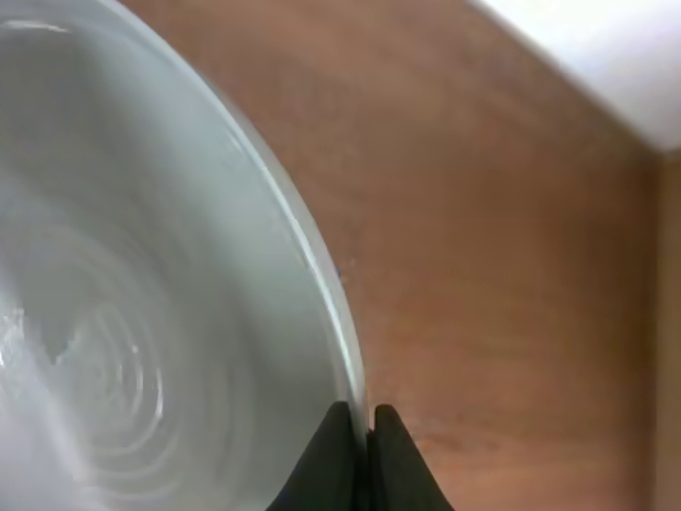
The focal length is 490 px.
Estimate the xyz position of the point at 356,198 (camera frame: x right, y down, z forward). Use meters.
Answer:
(0.012, -0.042, 0.367)

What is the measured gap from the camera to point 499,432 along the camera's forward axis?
445 mm

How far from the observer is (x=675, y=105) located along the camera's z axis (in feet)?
1.889

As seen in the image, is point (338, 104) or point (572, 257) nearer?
point (338, 104)

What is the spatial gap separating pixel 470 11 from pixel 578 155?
21.1 cm

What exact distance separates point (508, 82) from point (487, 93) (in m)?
0.039

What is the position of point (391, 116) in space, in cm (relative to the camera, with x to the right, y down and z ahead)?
(4.1, -11.1, 39.0)

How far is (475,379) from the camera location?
429mm

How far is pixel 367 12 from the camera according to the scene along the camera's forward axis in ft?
1.249

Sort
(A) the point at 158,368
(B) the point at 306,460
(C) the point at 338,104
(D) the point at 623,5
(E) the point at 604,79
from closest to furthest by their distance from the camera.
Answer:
(B) the point at 306,460 < (A) the point at 158,368 < (C) the point at 338,104 < (D) the point at 623,5 < (E) the point at 604,79

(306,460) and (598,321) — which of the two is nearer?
(306,460)

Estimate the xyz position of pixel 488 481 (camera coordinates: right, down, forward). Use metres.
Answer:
(0.132, 0.200, 0.434)

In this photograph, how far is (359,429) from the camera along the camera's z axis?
0.084 m

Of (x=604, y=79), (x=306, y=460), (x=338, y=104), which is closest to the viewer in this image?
(x=306, y=460)

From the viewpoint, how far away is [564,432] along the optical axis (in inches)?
19.95

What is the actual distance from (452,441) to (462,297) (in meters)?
0.121

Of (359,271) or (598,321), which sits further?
(598,321)

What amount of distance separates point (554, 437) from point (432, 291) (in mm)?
230

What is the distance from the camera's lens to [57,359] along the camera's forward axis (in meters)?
0.126

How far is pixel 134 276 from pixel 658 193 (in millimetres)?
744

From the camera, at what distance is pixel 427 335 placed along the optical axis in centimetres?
40.0

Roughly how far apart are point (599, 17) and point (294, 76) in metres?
0.328

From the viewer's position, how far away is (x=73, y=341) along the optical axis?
0.124 m
